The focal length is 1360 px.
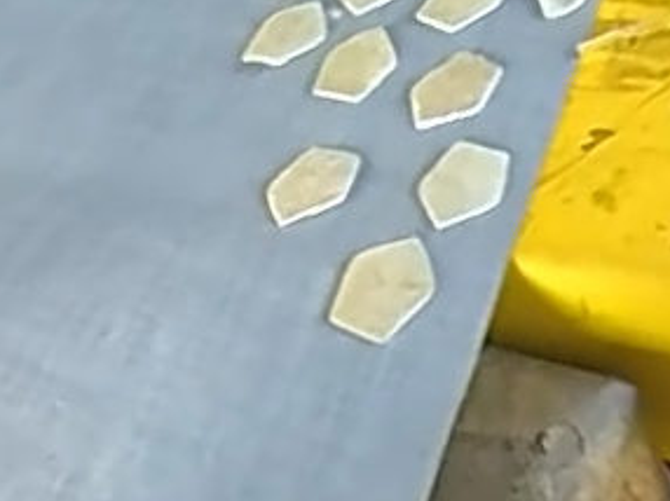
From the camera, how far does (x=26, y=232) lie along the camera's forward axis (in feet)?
2.157

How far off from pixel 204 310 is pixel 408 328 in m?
0.093

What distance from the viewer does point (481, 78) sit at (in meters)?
0.697

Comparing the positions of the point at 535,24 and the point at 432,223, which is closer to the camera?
the point at 432,223

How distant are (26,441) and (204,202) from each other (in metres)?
0.145

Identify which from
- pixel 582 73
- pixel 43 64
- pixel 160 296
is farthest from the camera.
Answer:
pixel 43 64

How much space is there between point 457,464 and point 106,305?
17.4 centimetres

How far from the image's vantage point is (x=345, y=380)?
58.8 centimetres

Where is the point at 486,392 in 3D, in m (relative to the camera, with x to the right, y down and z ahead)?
(0.064, 0.060, 0.580)

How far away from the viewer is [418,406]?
57.2cm

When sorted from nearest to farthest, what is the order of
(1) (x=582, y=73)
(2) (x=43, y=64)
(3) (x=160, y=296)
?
1. (3) (x=160, y=296)
2. (1) (x=582, y=73)
3. (2) (x=43, y=64)

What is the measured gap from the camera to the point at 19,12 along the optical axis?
2.750ft

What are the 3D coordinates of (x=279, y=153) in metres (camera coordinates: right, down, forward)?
(-0.028, -0.049, 0.690)

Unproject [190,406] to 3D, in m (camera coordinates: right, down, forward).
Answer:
(-0.061, 0.066, 0.589)

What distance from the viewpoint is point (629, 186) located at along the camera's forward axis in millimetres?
630

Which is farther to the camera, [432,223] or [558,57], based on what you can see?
[558,57]

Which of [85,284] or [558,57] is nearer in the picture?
[85,284]

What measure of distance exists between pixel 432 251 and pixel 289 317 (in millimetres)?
71

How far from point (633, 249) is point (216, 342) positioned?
189 millimetres

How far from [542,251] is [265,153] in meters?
0.159

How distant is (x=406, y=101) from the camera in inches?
27.33

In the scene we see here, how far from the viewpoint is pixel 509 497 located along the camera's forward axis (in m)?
0.541

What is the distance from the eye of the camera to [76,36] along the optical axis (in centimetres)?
80.3
